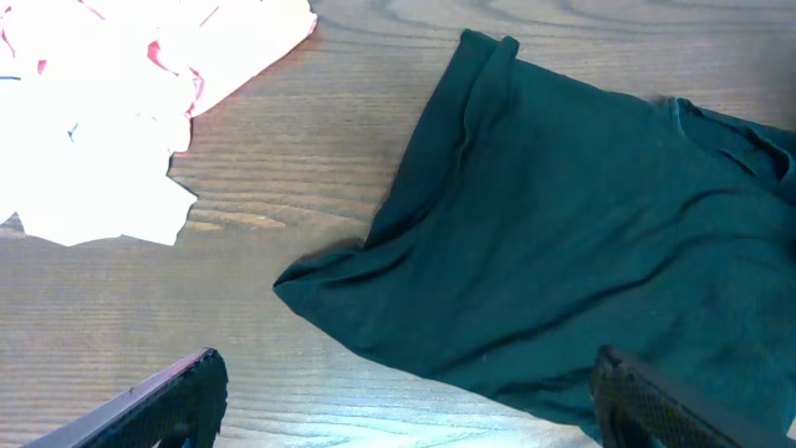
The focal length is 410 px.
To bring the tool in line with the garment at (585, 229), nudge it right.
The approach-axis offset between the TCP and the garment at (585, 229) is 10 in.
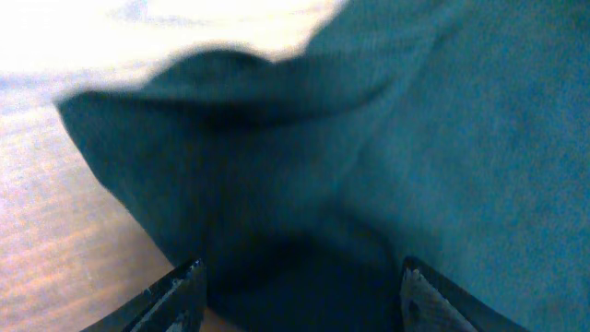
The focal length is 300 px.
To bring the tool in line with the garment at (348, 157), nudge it right.
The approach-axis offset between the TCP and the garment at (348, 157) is 2 in.
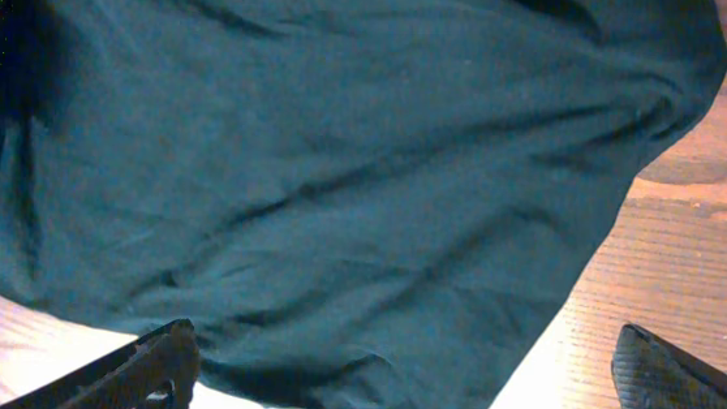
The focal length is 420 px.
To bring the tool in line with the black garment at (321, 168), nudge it left.
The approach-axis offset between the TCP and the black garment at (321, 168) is 6 in.
